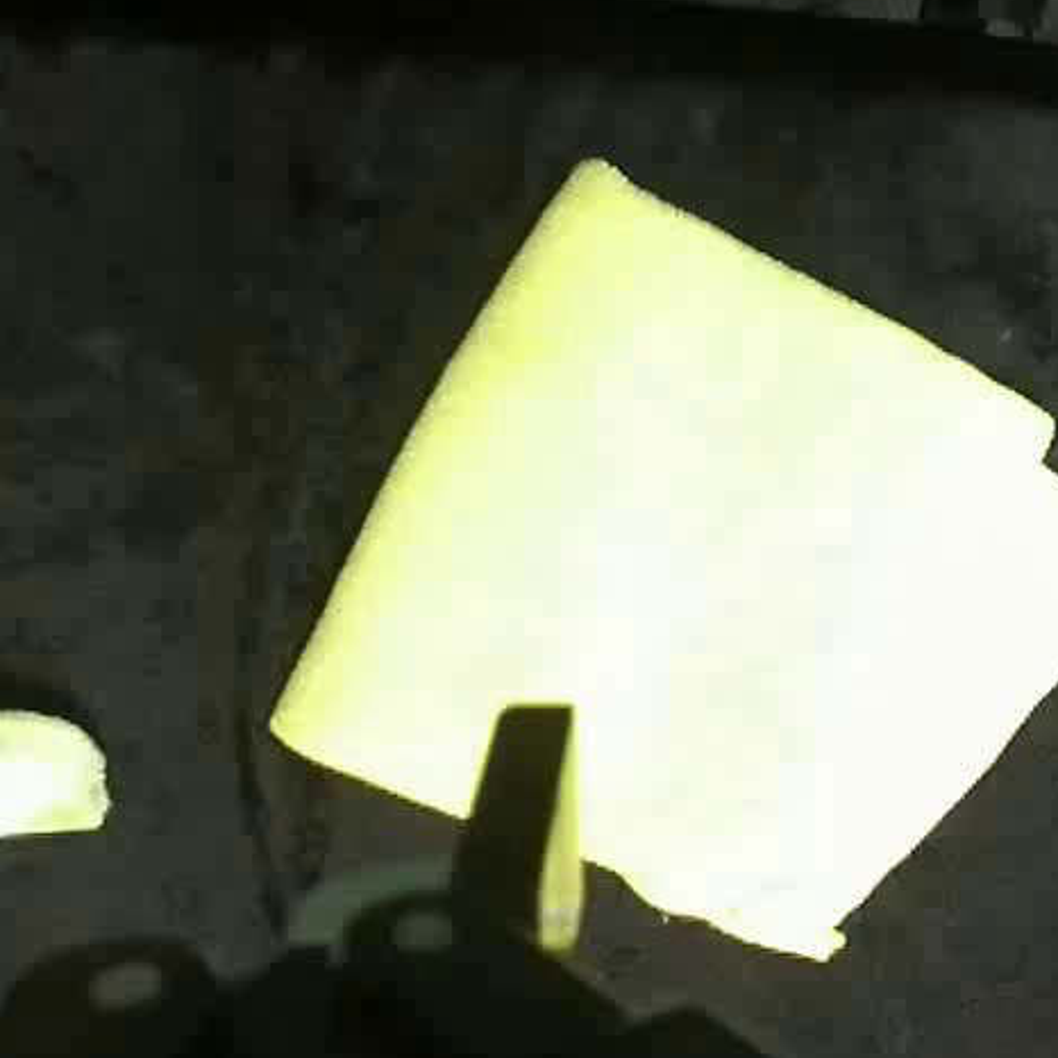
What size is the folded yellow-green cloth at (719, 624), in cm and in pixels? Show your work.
Actual size ≈ 16.7 cm
Endpoints: (591, 862), (885, 319)
Apparent size = √((885 − 591)² + (862 − 319)²) = 617 px
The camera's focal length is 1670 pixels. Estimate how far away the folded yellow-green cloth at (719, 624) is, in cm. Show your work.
Depth = focal length × actual size ÷ apparent size = 1670 × 16.7 ÷ 617 = 45.2 cm
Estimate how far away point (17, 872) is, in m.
0.422
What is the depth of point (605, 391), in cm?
40.2
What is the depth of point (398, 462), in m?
0.411
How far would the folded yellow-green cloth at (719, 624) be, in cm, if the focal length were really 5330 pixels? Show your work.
Depth = focal length × actual size ÷ apparent size = 5330 × 16.7 ÷ 617 = 144.3 cm
